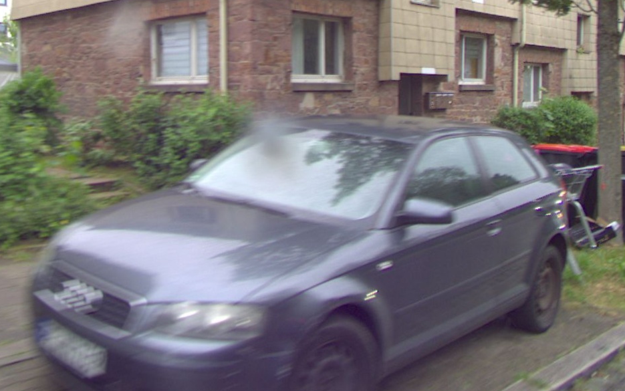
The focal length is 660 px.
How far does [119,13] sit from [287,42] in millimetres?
3771

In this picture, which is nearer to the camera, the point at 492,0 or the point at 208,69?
the point at 208,69

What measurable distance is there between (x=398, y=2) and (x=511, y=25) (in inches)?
225

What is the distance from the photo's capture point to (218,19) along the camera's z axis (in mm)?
10878

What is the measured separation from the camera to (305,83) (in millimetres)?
11504

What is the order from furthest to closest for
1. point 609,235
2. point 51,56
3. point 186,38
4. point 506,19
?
point 506,19, point 51,56, point 186,38, point 609,235

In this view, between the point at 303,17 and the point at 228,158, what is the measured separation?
8302 mm

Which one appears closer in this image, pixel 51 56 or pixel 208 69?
pixel 208 69

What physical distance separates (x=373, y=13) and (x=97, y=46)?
5646mm

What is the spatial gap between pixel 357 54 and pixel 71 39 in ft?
20.3

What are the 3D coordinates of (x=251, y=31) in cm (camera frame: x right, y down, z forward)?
(-95, -250, 1044)

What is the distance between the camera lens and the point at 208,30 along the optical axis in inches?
440

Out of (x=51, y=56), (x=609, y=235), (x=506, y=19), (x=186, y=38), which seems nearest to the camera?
(x=609, y=235)

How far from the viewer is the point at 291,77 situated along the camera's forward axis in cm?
1124

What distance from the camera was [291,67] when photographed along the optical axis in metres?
12.0

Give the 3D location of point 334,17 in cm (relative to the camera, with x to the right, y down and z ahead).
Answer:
(42, -320, 1251)

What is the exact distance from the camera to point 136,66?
12.4 metres

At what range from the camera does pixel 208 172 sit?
4349 millimetres

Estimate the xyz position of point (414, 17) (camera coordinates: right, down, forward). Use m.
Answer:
(2.01, -3.43, 13.60)

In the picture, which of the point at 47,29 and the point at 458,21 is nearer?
the point at 47,29

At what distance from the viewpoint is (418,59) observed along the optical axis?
1383 centimetres

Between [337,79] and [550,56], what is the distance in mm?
9583

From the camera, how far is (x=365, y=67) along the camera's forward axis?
42.4 ft
